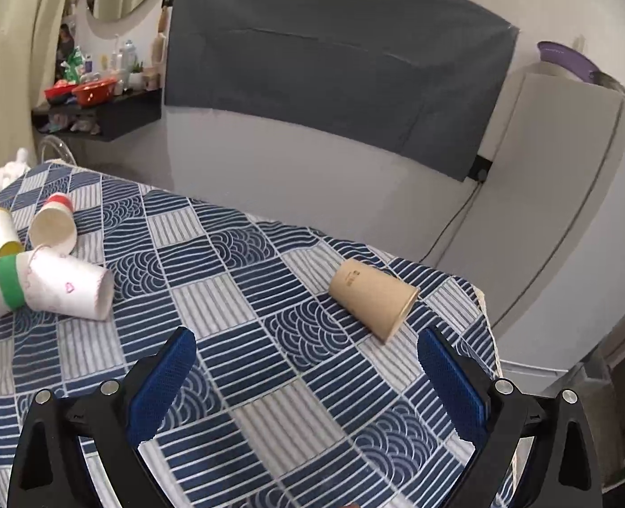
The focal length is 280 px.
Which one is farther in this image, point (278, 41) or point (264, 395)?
point (278, 41)

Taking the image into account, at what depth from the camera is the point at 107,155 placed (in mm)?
1067

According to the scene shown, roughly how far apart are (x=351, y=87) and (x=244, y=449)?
2.857 feet

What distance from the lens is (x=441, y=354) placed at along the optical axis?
0.09 meters

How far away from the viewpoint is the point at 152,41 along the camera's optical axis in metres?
0.68

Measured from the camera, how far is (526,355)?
52.4cm

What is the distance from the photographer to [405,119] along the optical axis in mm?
745

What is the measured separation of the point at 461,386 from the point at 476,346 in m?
0.29

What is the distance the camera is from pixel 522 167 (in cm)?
57.8

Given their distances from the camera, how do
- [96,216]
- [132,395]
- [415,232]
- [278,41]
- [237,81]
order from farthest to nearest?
1. [415,232]
2. [237,81]
3. [278,41]
4. [96,216]
5. [132,395]

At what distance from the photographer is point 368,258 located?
389mm

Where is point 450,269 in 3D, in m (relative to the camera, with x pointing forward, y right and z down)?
(0.918, 0.504, 0.058)

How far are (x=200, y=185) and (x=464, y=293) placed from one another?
1.05 m

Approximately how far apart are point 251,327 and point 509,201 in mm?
763

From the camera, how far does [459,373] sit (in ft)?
0.25

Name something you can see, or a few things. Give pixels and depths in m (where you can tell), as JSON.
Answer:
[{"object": "white fridge", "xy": [573, 205]}, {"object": "brown cup", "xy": [374, 297], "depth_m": 0.270}]

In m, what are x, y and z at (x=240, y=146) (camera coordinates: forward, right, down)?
(0.920, -0.258, -0.389)

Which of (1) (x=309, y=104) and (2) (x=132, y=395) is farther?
(1) (x=309, y=104)
